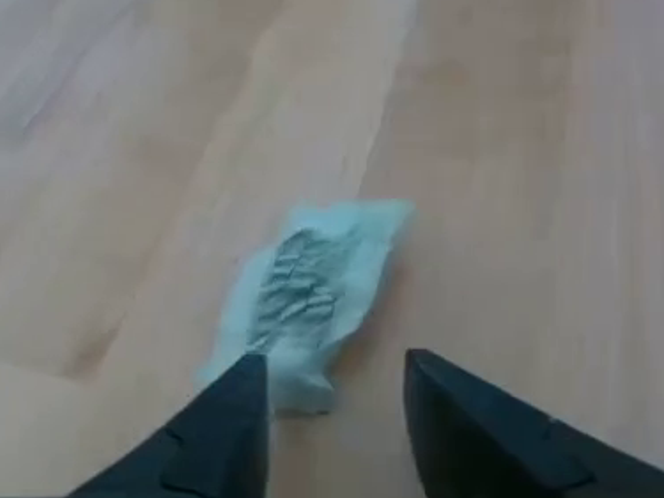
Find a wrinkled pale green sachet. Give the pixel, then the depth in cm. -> (x=312, y=291), 12 centimetres
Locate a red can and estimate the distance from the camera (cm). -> Red can not found
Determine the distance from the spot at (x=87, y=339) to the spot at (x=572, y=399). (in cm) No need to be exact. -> 11 centimetres
